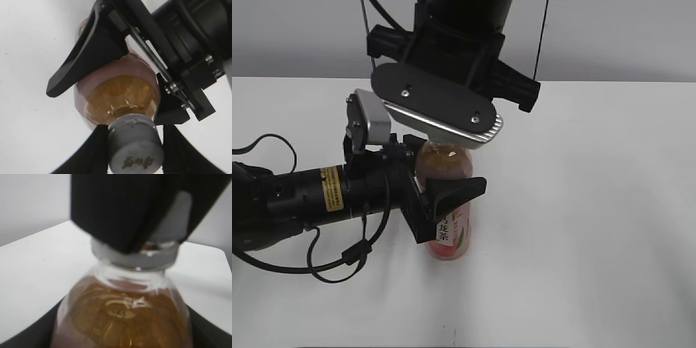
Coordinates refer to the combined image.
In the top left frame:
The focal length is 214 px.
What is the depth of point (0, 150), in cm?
32.5
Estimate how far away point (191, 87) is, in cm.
13.0
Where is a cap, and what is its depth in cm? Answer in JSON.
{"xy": [136, 150], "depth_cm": 10.4}
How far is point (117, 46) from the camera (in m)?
0.12
